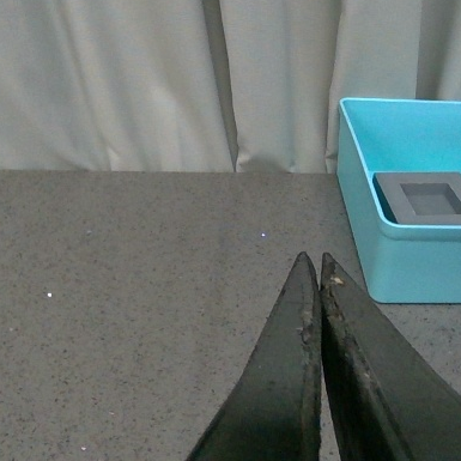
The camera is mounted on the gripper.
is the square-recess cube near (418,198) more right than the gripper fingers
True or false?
True
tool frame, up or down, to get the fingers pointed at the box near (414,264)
It's down in the gripper's frame.
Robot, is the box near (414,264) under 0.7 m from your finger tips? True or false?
True
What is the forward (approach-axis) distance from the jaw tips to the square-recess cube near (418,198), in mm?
Estimated 314 mm.
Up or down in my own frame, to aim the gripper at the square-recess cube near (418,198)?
You'd move down.
